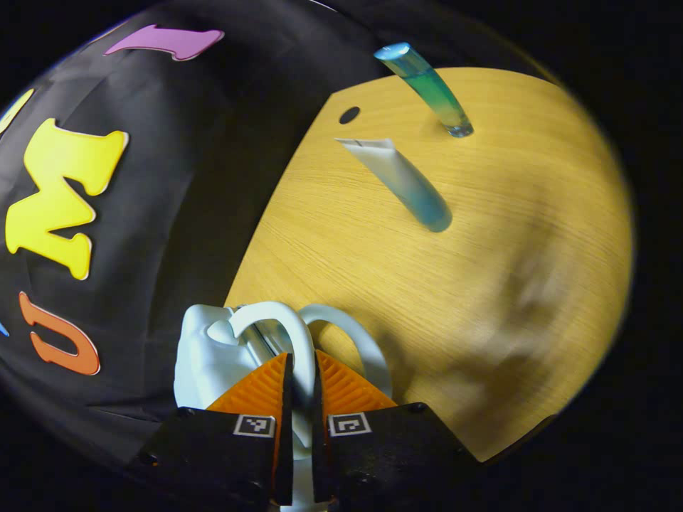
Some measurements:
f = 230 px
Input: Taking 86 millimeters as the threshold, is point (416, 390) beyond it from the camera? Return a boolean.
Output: true
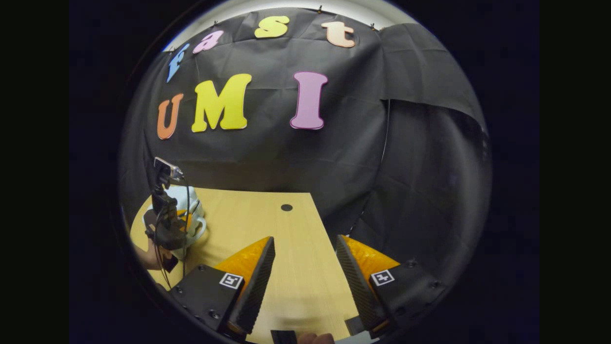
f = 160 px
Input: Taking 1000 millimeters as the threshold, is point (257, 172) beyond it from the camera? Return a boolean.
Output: false
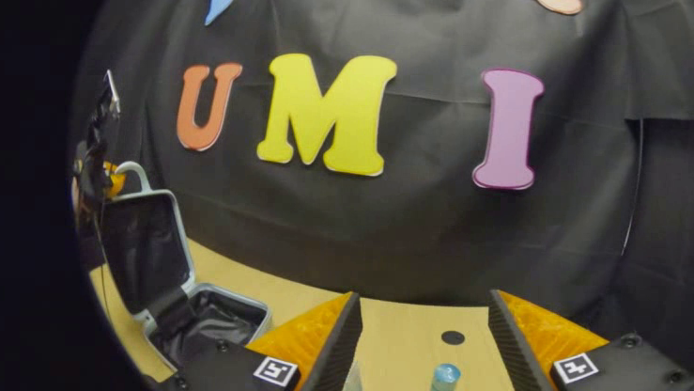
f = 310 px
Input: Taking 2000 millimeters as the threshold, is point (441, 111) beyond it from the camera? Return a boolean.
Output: false
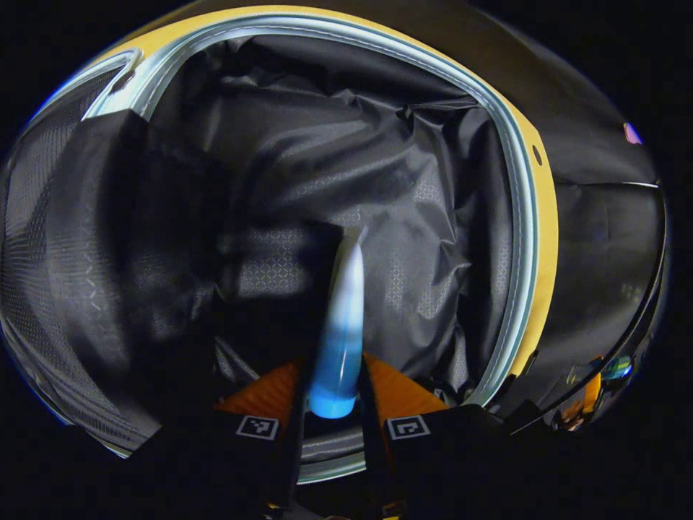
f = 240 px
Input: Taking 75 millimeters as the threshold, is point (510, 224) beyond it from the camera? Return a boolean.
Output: true
